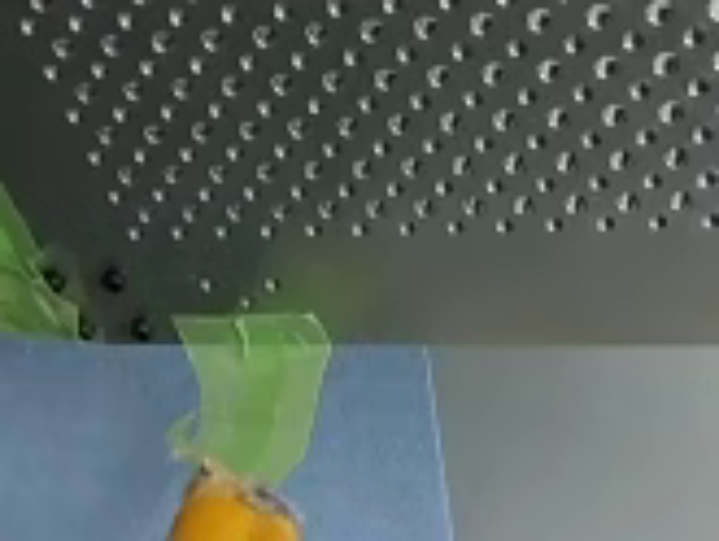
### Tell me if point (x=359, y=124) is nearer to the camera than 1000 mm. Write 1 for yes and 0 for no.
1

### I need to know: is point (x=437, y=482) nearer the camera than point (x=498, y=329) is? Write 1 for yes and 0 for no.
0

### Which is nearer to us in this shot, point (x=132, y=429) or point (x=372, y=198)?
point (x=372, y=198)

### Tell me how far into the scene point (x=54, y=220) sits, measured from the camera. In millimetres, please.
574 mm

